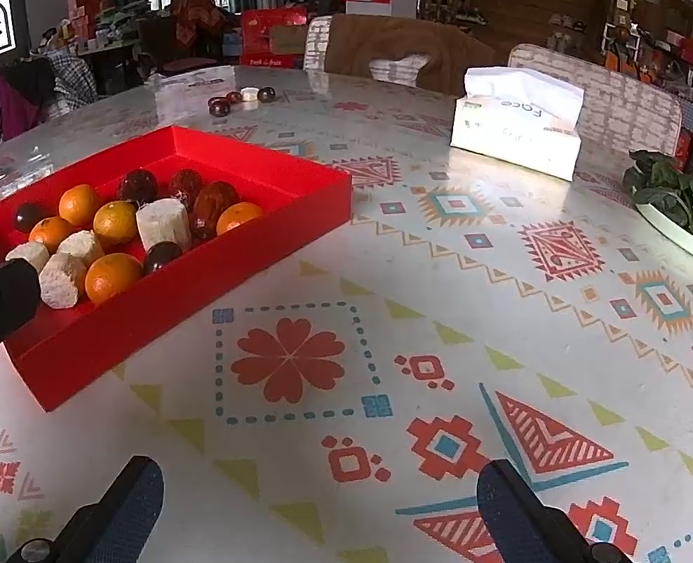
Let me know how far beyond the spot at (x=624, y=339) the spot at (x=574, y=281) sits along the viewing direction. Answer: approximately 43 mm
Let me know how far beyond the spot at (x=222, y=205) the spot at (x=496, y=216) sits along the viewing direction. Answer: approximately 57 mm
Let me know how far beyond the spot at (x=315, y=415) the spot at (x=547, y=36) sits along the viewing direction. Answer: approximately 2717 mm
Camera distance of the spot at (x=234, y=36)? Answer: approximately 3132 mm
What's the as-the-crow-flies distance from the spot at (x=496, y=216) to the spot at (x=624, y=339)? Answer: approximately 143 mm
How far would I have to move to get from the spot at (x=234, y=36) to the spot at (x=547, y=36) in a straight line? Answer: approximately 2567 mm
